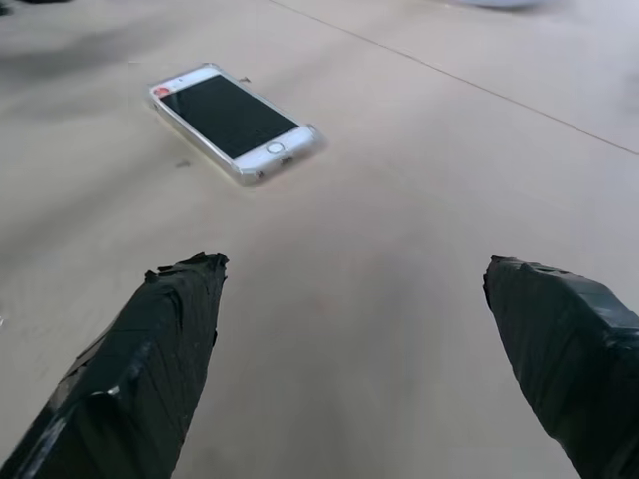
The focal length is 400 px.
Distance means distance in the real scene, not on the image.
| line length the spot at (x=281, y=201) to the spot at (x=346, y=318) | 8 centimeters. |
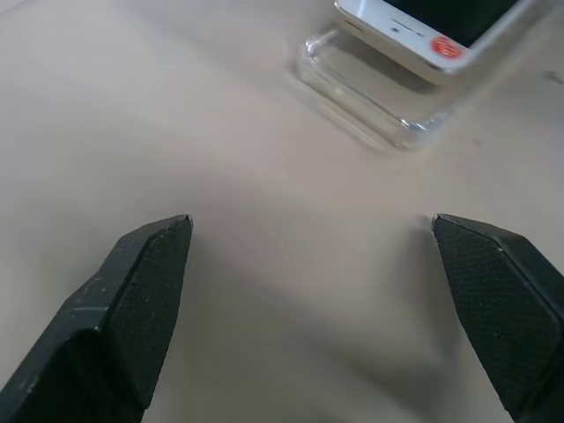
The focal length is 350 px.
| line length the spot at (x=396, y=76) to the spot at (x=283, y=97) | 4 centimeters. |
